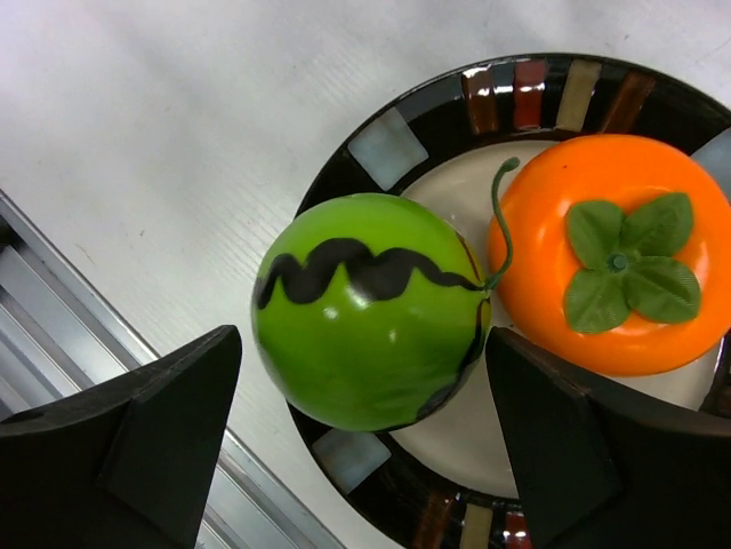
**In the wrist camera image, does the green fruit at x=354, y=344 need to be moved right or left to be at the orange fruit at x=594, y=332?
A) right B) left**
A

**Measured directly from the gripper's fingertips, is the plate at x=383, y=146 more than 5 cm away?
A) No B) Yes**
B

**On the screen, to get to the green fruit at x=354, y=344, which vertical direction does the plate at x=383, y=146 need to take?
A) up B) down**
B

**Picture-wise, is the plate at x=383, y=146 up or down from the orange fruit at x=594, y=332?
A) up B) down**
A

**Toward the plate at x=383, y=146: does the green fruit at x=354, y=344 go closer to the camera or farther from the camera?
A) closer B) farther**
B

